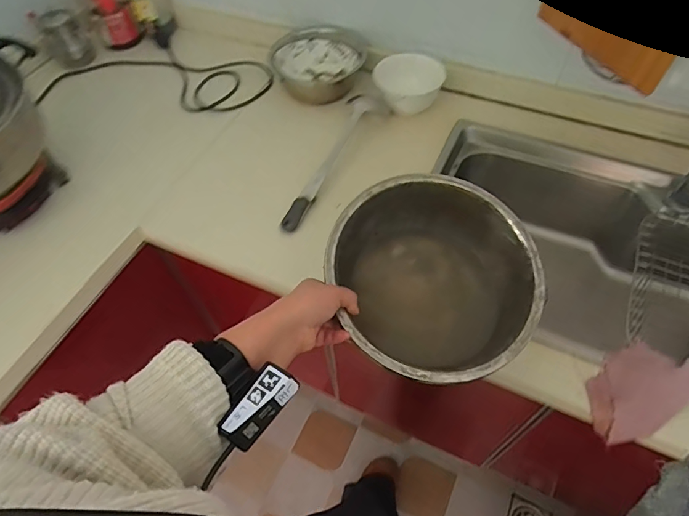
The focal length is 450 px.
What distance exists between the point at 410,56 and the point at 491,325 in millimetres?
584

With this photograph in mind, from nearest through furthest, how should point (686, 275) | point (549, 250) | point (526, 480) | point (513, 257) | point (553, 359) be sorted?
point (513, 257) < point (553, 359) < point (686, 275) < point (549, 250) < point (526, 480)

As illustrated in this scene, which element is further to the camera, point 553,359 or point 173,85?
point 173,85

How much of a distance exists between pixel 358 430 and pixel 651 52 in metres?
1.11

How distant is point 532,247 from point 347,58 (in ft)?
2.26

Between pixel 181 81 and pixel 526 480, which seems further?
pixel 526 480

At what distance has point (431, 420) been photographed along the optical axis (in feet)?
4.19

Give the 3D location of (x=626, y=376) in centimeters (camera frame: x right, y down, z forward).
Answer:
(37.6, 15.8, 60.4)

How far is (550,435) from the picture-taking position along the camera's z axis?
124.0cm

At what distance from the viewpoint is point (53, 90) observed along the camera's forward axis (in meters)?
1.02

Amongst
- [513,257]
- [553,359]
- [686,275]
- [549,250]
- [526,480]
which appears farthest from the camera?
[526,480]

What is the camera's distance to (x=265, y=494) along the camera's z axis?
1207 mm

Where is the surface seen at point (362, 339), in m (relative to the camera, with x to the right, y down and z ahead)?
(0.019, 0.088, 0.485)

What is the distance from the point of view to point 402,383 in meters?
1.32

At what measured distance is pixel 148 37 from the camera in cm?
110.6

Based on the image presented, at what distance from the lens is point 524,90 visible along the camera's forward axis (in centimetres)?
92.9

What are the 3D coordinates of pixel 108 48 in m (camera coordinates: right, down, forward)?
(-0.562, -0.500, 1.079)

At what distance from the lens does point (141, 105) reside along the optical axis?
98.2 centimetres

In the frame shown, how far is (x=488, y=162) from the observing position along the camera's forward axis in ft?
2.93

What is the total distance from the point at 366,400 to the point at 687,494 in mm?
1055

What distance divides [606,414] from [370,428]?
828 mm

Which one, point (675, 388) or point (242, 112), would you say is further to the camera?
point (242, 112)

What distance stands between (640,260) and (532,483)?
30.68 inches
